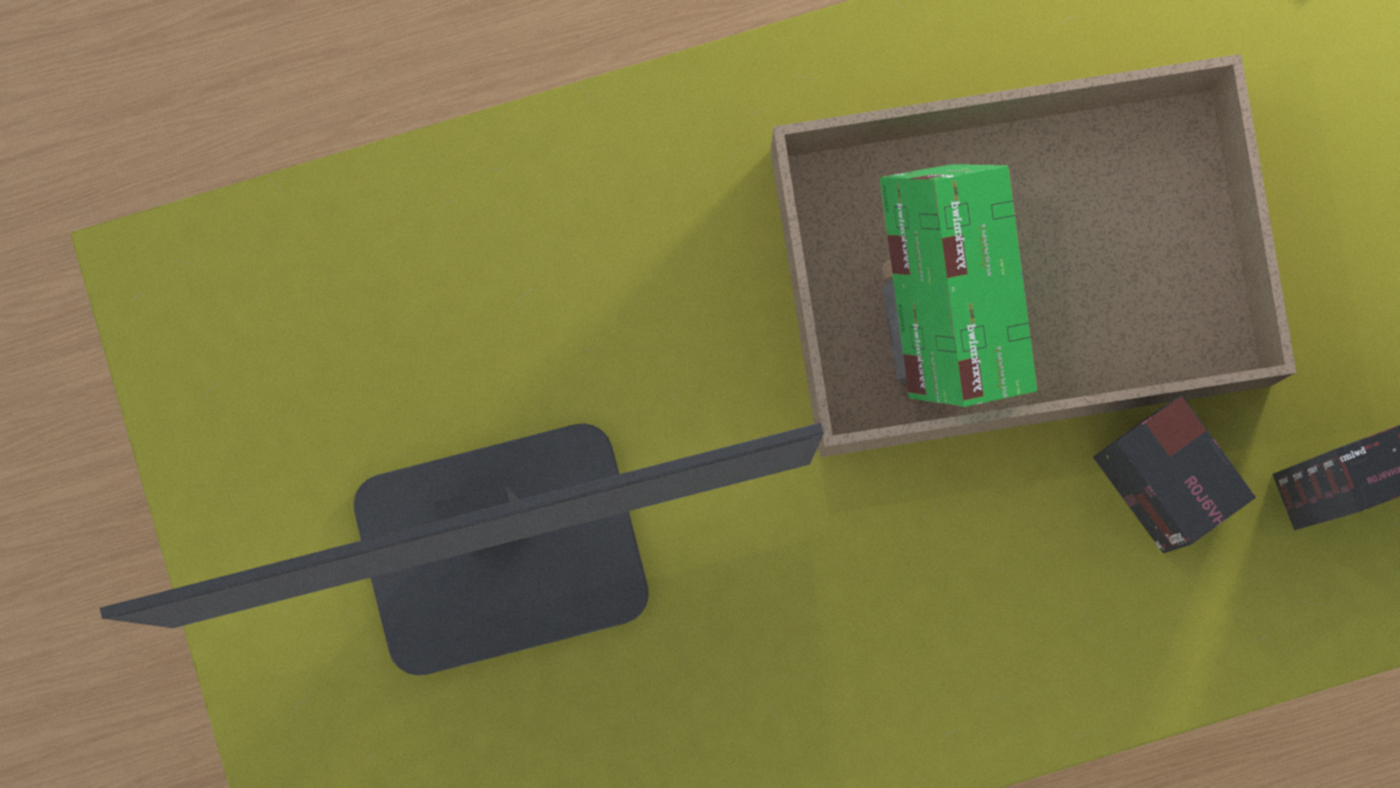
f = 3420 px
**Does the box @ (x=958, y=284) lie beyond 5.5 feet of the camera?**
Yep.

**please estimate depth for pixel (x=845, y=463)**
9.3 feet.

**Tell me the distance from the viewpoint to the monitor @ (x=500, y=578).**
9.2 feet.

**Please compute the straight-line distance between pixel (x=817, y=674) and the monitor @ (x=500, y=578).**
0.9 feet.

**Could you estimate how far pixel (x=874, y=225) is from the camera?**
9.3 feet.

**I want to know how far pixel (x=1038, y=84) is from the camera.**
9.4 feet.

